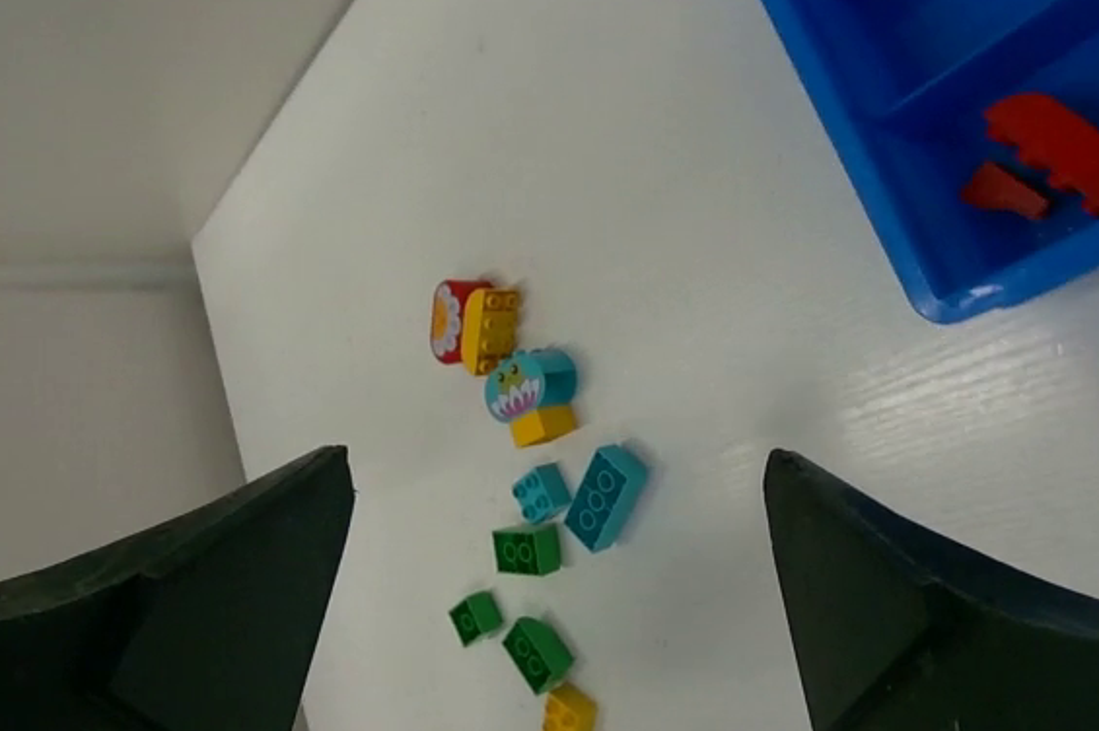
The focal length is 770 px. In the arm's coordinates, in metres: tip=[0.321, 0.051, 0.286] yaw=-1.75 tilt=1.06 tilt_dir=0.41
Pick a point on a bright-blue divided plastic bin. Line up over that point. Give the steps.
Bright-blue divided plastic bin: at (915, 16)
Going straight down, the gripper lands at: (1000, 387)
Gap right in the image ≈ -0.038 m
Gap up in the image ≈ 0.172 m
Image right, in the arm's axes = (cos(yaw), sin(yaw)) = (cos(-1.75), sin(-1.75)) = (-0.178, -0.984)
Image up, in the arm's axes = (-sin(yaw), cos(yaw)) = (0.984, -0.178)
Move = gap right * image right + gap up * image up = -0.038 * (-0.178, -0.984) + 0.172 * (0.984, -0.178) = (0.176, 0.007) m
Target = tip + move = (0.321, 0.051) + (0.176, 0.007) = (0.497, 0.058) m
Length of the move = sqrt(0.176^2 + 0.007^2) = 0.176 m
Lined up to begin with (within 0.02 m)? 0.176 >= 0.02, so no
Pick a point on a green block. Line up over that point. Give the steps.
Green block: at (543, 658)
Going straight down, the gripper lands at: (1000, 387)
Gap right in the image ≈ -0.281 m
Gap up in the image ≈ -0.205 m
Image right, in the arm's axes = (cos(yaw), sin(yaw)) = (cos(-1.75), sin(-1.75)) = (-0.178, -0.984)
Image up, in the arm's axes = (-sin(yaw), cos(yaw)) = (0.984, -0.178)
Move = gap right * image right + gap up * image up = -0.281 * (-0.178, -0.984) + (-0.205) * (0.984, -0.178) = (-0.152, 0.313) m
Target = tip + move = (0.321, 0.051) + (-0.152, 0.313) = (0.169, 0.364) m
Length of the move = sqrt((-0.152)^2 + 0.313^2) = 0.348 m
Lined up to begin with (within 0.02 m)? 0.348 >= 0.02, so no
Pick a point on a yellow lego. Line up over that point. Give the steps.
Yellow lego: at (570, 710)
Going straight down, the gripper lands at: (1000, 387)
Gap right in the image ≈ -0.262 m
Gap up in the image ≈ -0.239 m
Image right, in the arm's axes = (cos(yaw), sin(yaw)) = (cos(-1.75), sin(-1.75)) = (-0.178, -0.984)
Image up, in the arm's axes = (-sin(yaw), cos(yaw)) = (0.984, -0.178)
Move = gap right * image right + gap up * image up = -0.262 * (-0.178, -0.984) + (-0.239) * (0.984, -0.178) = (-0.189, 0.300) m
Target = tip + move = (0.321, 0.051) + (-0.189, 0.300) = (0.132, 0.351) m
Length of the move = sqrt((-0.189)^2 + 0.300^2) = 0.355 m
Lined up to begin with (within 0.02 m)? 0.355 >= 0.02, so no
